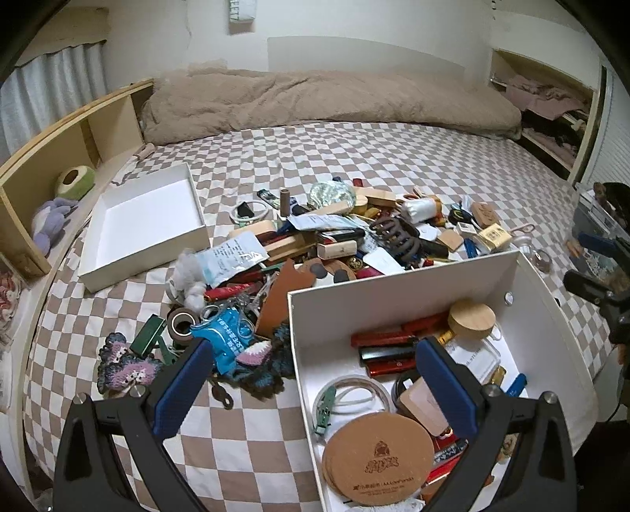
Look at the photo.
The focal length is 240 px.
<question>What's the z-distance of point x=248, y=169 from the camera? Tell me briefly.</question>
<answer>From the viewpoint of this photo, point x=248, y=169 is 0.579 m away.</answer>
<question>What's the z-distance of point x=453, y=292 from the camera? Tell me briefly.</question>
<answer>From the viewpoint of this photo, point x=453, y=292 is 0.253 m away.</answer>
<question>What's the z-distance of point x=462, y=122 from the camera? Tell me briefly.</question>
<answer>From the viewpoint of this photo, point x=462, y=122 is 0.834 m away.</answer>
